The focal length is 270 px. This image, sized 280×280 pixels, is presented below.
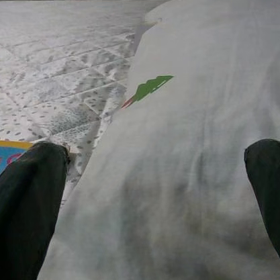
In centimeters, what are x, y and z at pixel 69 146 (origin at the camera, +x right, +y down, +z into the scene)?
(-10.0, 0.9, 38.8)

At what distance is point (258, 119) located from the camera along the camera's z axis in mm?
180

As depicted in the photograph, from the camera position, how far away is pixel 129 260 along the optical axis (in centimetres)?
19.3

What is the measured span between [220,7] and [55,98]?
1.049ft

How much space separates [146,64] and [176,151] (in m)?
0.156

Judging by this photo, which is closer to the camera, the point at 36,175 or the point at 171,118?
the point at 36,175

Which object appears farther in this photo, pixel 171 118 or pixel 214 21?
pixel 214 21

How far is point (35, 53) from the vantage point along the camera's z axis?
2.334 feet

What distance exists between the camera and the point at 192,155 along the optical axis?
7.22 inches

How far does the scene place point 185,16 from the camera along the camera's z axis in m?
0.348

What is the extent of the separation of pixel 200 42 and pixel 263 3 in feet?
0.344

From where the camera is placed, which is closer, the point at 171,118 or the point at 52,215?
the point at 52,215

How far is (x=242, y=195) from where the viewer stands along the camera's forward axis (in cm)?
16.8

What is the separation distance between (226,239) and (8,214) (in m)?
0.149

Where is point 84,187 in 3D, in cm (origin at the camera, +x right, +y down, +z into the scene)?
(-4.4, 3.7, 21.7)

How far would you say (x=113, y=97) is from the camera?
50.9 cm

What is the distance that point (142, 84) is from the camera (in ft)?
0.905
